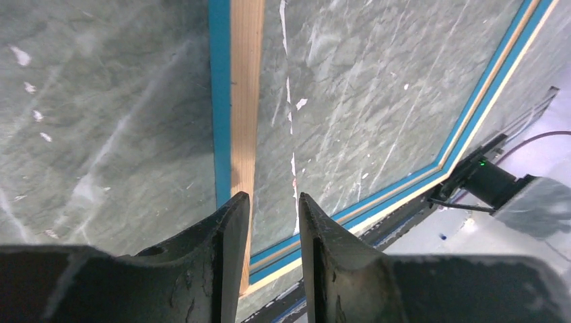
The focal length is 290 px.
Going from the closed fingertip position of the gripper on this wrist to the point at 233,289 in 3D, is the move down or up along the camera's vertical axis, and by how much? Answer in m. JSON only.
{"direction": "down", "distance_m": 0.024}

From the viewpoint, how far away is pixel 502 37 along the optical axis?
295mm

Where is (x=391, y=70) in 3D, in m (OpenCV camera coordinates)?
(0.079, -0.069, 0.214)

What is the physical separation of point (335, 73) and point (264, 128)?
57 mm

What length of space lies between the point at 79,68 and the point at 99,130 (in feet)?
0.086

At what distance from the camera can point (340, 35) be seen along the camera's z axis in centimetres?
16.6

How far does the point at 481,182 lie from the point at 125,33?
0.556m

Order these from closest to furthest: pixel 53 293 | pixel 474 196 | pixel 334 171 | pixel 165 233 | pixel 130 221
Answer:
pixel 53 293, pixel 130 221, pixel 165 233, pixel 334 171, pixel 474 196

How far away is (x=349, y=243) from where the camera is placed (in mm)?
83

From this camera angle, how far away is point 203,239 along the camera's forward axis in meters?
0.084

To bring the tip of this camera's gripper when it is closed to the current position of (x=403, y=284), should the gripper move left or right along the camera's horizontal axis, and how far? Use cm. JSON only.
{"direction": "right", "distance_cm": 1.9}

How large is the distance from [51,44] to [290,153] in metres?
0.138

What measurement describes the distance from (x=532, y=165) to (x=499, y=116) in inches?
14.34

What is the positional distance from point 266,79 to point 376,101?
110mm

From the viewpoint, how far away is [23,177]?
0.113 m

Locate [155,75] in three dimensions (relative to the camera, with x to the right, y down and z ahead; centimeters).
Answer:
(-5.3, -3.6, 12.0)

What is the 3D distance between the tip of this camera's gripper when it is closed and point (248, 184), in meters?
0.020

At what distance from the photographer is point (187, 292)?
5.5 centimetres

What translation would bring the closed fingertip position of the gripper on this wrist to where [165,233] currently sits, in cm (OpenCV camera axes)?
(-6.6, 2.5, 2.7)

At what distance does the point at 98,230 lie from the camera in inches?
5.80

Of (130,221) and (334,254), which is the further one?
(130,221)

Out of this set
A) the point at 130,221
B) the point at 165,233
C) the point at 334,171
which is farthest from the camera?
the point at 334,171

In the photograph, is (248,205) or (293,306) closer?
(248,205)

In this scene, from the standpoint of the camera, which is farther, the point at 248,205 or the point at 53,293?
the point at 248,205

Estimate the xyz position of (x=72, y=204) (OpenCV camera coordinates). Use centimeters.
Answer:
(-9.7, 1.9, 13.1)

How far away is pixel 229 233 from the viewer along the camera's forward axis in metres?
0.095

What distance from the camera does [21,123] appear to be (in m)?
0.102
